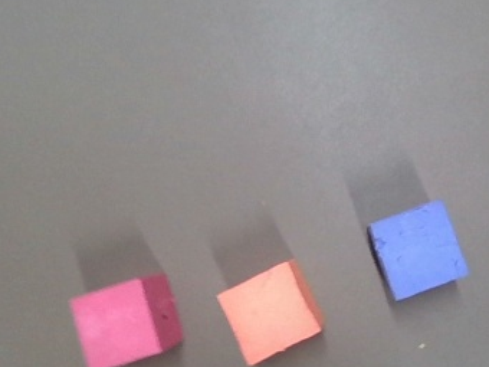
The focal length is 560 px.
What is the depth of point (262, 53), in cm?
49.3
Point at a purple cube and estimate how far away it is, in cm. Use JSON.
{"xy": [417, 249], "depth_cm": 42.6}
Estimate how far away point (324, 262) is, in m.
0.48
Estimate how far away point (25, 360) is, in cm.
49.2
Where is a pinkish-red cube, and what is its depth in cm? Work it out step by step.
Location: (127, 323)
Edges: (79, 336), (176, 308)
Size in the image = √((176 - 79)² + (336 - 308)²) = 101 px
Physical size ≈ 7.9 cm
Distance from the camera = focal length × physical size / size in the image = 560 × 7.9 / 101 = 43.8 cm
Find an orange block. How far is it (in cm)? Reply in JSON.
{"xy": [269, 310], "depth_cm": 42.7}
